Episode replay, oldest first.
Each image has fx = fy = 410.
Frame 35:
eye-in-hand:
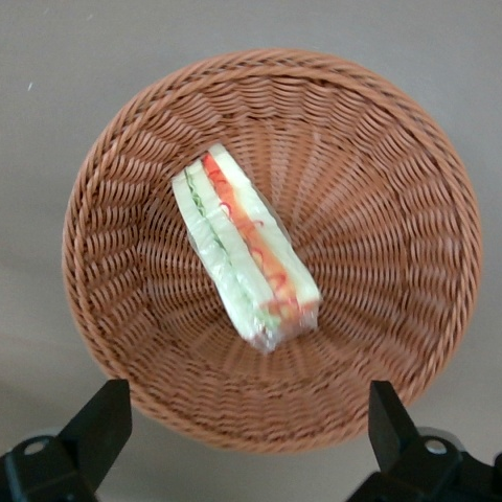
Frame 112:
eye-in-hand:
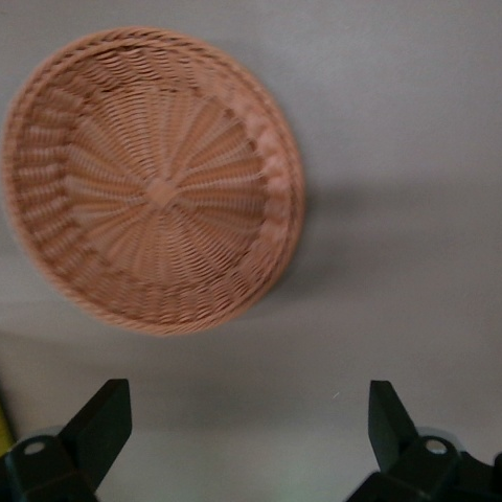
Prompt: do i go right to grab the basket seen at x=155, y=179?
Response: no

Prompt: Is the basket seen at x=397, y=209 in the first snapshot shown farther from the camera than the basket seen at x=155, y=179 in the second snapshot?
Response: no

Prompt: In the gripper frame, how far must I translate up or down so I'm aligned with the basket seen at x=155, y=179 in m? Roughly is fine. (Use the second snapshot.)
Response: 0.09 m up

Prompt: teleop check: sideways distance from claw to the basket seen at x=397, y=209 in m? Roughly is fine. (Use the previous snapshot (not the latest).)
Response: 0.10 m to the right

